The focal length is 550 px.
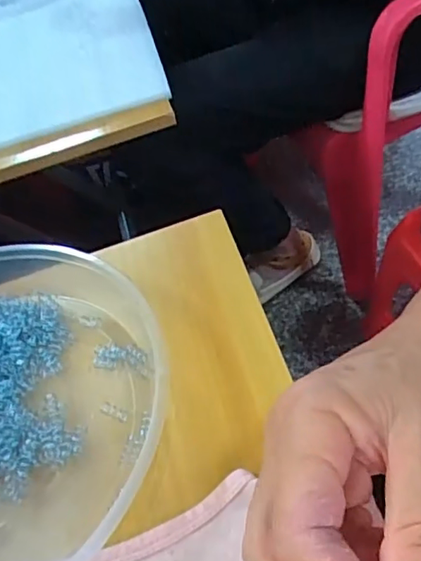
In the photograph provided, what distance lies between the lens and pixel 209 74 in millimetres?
722

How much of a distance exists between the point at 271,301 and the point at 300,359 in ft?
0.44

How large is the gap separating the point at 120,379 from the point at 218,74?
54.7 cm

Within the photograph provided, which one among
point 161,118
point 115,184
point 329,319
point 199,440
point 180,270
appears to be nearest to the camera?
point 199,440

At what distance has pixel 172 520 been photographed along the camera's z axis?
0.892 feet

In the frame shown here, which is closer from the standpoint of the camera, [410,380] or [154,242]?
[410,380]

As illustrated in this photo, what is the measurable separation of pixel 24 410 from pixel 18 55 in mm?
520

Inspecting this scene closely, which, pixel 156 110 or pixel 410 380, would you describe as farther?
pixel 156 110

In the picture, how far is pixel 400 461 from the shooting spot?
0.17m

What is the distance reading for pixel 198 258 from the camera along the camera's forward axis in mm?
381

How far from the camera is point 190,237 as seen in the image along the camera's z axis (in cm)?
39.3

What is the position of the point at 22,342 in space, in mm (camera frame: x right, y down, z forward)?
(-116, 39, 350)

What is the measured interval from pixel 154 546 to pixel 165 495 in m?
0.03

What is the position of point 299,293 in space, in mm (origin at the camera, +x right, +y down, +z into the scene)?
(165, 25, 1001)

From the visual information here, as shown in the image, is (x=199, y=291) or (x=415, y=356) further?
(x=199, y=291)

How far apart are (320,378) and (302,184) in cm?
97.5

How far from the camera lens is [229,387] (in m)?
0.32

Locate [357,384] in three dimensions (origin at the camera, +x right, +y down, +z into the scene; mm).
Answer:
(50, 35, 180)

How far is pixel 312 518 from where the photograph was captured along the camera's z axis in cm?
15.7

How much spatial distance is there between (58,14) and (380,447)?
2.322 ft

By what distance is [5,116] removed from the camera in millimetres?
607

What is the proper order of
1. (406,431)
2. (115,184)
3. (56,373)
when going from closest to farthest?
(406,431) → (56,373) → (115,184)

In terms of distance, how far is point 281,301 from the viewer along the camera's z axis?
1.00m
